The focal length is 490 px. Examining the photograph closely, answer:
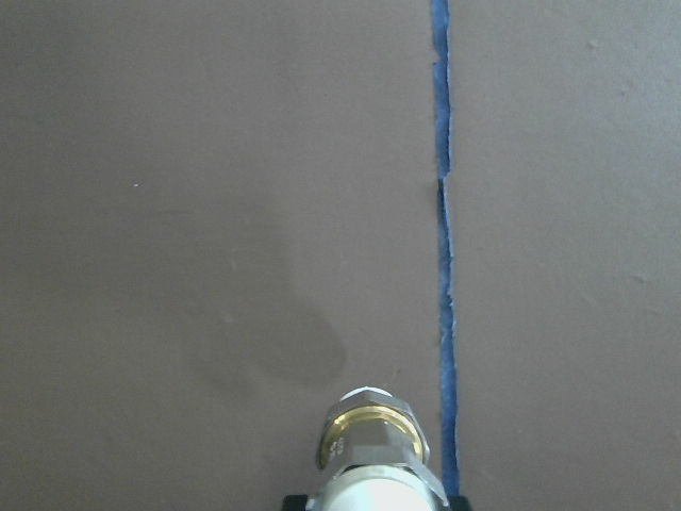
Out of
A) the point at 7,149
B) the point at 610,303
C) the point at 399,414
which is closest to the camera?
the point at 399,414

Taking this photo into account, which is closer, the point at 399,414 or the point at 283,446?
the point at 399,414

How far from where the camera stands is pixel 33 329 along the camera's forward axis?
0.246 meters

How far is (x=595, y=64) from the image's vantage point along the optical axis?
0.257m

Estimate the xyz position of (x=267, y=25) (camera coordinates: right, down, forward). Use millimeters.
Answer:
(-36, -114, 242)

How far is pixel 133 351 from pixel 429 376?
0.153 meters

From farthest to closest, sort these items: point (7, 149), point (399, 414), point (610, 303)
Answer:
point (610, 303)
point (7, 149)
point (399, 414)

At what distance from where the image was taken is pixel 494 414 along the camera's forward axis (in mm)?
268

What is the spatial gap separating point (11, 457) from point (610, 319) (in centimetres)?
32.2

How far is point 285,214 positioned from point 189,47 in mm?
93

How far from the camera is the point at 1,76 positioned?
0.235 metres

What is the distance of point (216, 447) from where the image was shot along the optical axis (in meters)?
0.258

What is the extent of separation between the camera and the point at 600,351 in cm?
27.0

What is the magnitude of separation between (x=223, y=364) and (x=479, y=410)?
0.138 metres

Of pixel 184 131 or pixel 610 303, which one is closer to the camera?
pixel 184 131

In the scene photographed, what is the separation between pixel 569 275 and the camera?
265 mm

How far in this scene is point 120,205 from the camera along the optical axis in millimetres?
244

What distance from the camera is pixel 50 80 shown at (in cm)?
23.7

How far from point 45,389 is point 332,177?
0.180 metres

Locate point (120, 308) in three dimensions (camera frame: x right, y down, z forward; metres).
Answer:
(-0.110, 0.025, 0.248)

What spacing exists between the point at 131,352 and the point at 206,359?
38mm

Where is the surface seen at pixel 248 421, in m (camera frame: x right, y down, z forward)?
(-0.048, 0.085, 0.258)

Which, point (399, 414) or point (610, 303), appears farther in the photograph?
point (610, 303)
